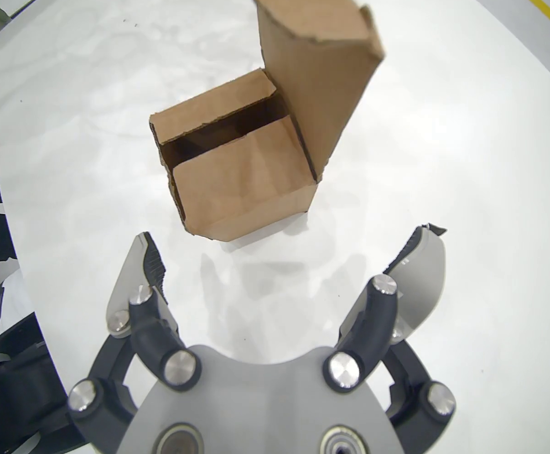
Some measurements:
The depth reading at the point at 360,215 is 19.4 cm.
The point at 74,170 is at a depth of 22.9 cm.
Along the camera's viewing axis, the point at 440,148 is 19.3 cm out.
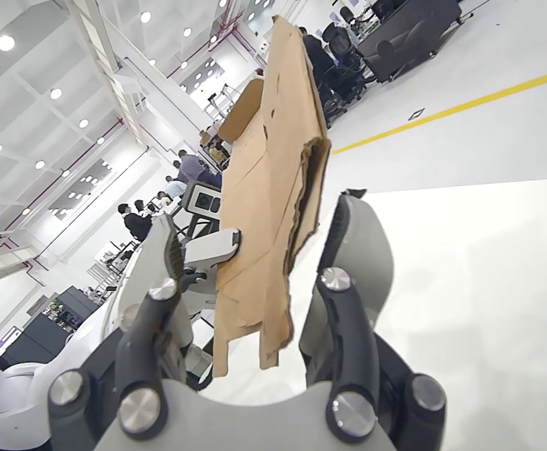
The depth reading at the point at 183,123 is 498.5 cm.
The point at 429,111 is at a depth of 222.2 cm.
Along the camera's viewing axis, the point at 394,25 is 306.6 cm out.
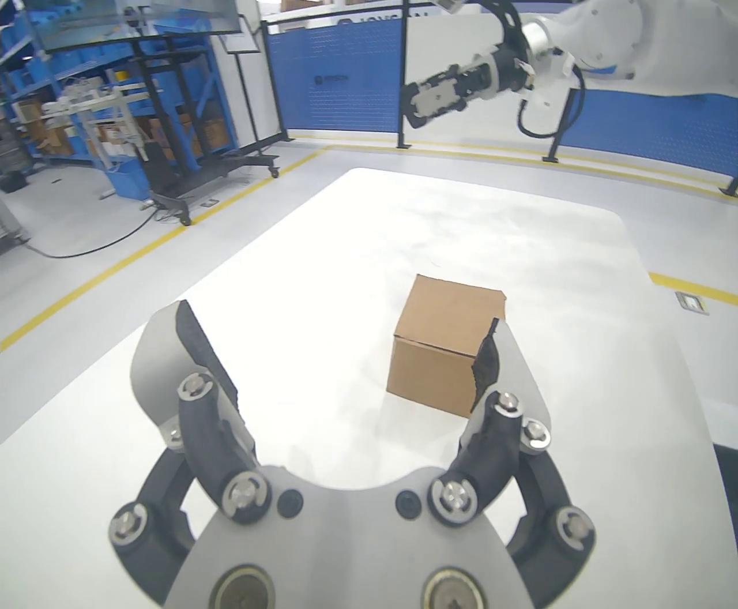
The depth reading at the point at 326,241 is 45.6 cm.
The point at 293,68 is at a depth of 283.0 cm.
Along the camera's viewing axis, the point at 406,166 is 251.3 cm out.
